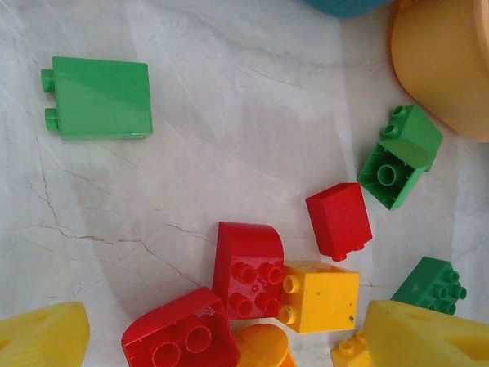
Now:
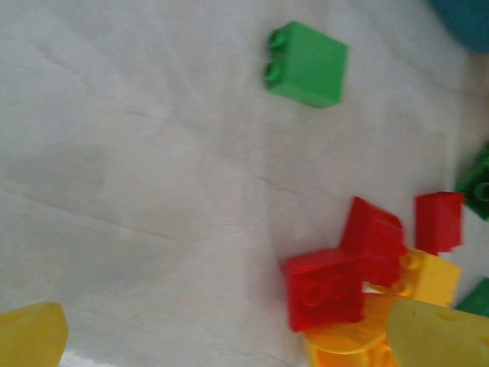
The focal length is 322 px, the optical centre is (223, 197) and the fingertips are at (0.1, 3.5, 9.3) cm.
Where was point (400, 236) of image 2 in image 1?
[279, 255]
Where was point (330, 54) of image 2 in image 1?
[123, 79]
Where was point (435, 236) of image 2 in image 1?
[333, 239]
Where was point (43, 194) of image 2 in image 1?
out of view
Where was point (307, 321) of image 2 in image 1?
out of view
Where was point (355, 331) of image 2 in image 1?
out of view
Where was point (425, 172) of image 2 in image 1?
[314, 167]
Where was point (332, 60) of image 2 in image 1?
[126, 86]
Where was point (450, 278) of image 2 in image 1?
[346, 289]
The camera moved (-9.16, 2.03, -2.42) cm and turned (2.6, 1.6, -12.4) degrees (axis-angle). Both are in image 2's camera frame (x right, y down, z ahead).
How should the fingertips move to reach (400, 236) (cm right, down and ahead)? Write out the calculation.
Same point in image 1: (279, 255)
Lens distortion: small
With the camera's turn undone = (279, 255) rotated by (-2.6, -1.6, 12.4) degrees = (255, 280)
Parallax in x = 255 - 400 = -145 px
Pixels from centre = 255 - 223 = 32 px
Depth = (focal length * move right - pixels from centre * move ahead) / parallax = (322 * (-9.16) - 32 * (-2.42)) / (-145) = (-2949.52 - (-77.44)) / (-145) = -2872.08 / (-145) = 19.8 cm
Right of the camera = (x - centre x) * depth / focal length = (400 - 223) * 19.8 / 322 = 10.9 cm
Down from the camera = (y - centre y) * depth / focal length = (236 - 197) * 19.8 / 322 = 2.4 cm
Offset = (right, down, depth) - fingertips = (10.9, 2.4, 19.8) - (0.1, 3.5, 9.3) = (10.8, -1.1, 10.5) cm
Between the fingers? no
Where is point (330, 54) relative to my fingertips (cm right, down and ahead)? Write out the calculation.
Same point in image 1: (123, 79)
Lens distortion: small
With the camera's turn undone = (123, 79) rotated by (-2.6, -1.6, 12.4) degrees = (141, 75)
Parallax in x = 141 - 330 = -189 px
Pixels from centre = 141 - 223 = -82 px
Depth = (focal length * move right - pixels from centre * move ahead) / parallax = (322 * (-9.16) - (-82) * (-2.42)) / (-189) = (-2949.52 - 198.44) / (-189) = -3147.96 / (-189) = 16.7 cm
Right of the camera = (x - centre x) * depth / focal length = (330 - 223) * 16.7 / 322 = 5.5 cm
Down from the camera = (y - centre y) * depth / focal length = (54 - 197) * 16.7 / 322 = -7.4 cm
Offset = (right, down, depth) - fingertips = (5.5, -7.4, 16.7) - (0.1, 3.5, 9.3) = (5.4, -10.9, 7.4) cm
Between the fingers? no
